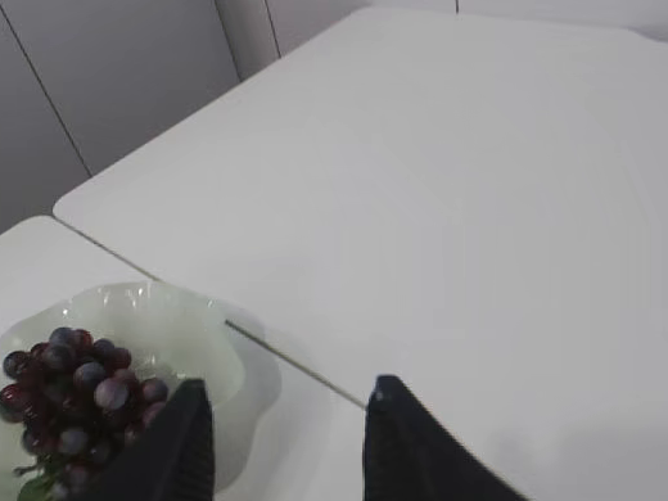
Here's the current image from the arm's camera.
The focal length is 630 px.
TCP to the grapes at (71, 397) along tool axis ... 0.216m
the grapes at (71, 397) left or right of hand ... left
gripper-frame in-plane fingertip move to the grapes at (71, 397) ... 0.125m to the left, then 0.157m down
